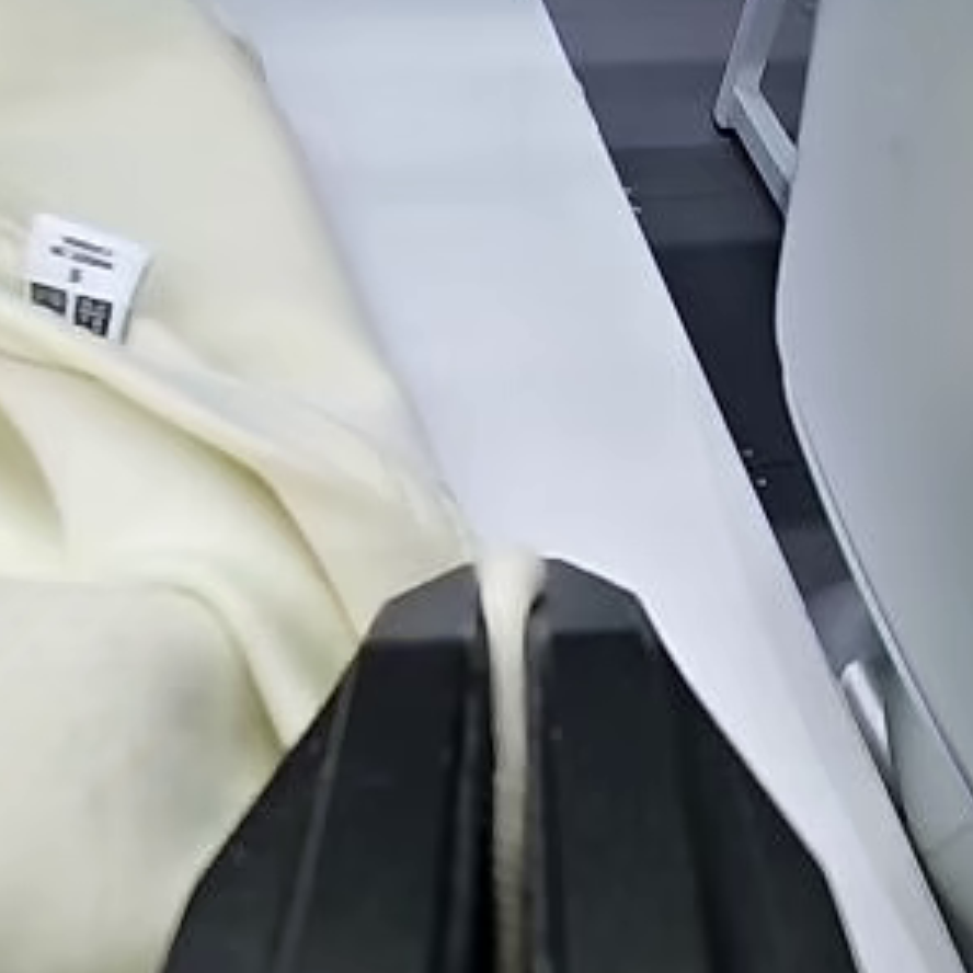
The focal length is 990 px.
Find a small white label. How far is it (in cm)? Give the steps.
Pixel: (80, 267)
Edge pixels: (24, 257), (133, 295)
Size in the image = sqrt((133 - 24)**2 + (295 - 257)**2) = 115 px
Actual size ~ 1.5 cm
Depth = focal length * actual size / size in the image = 990 * 1.5 / 115 = 12.9 cm
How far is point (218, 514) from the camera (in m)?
0.10
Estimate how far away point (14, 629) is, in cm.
9.0
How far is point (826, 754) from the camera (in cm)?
14.3
